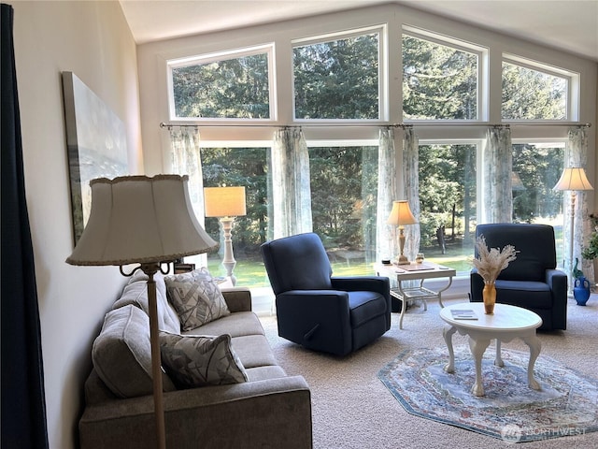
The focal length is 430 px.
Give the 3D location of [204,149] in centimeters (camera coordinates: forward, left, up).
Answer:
(461, 102, 81)

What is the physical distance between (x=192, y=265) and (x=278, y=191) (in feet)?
4.33

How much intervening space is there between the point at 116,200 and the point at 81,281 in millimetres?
768

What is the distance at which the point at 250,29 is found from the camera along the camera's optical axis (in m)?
4.47

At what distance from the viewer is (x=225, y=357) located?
176 centimetres

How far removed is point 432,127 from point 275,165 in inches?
76.2

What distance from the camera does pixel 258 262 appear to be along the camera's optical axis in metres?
4.82

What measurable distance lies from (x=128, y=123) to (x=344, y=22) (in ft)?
8.53

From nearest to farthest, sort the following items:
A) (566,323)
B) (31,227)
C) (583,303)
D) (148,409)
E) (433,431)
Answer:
(31,227) → (148,409) → (433,431) → (566,323) → (583,303)

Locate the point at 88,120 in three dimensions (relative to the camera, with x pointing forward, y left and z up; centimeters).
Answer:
(204, 100, 50)

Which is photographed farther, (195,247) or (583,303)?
(583,303)

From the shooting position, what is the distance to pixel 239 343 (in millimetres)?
2678

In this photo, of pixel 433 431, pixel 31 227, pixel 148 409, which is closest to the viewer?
pixel 31 227

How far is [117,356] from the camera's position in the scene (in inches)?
65.7

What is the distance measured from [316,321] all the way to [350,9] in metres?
3.36

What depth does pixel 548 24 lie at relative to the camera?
4539mm

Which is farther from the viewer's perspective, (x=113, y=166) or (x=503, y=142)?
(x=503, y=142)

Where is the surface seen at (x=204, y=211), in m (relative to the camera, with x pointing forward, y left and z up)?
(4.47, 0.99, 0.13)

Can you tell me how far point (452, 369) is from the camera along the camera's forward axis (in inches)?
121

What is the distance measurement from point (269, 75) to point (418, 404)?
353cm

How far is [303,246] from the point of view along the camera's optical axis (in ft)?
12.6

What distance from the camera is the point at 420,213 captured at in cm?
519
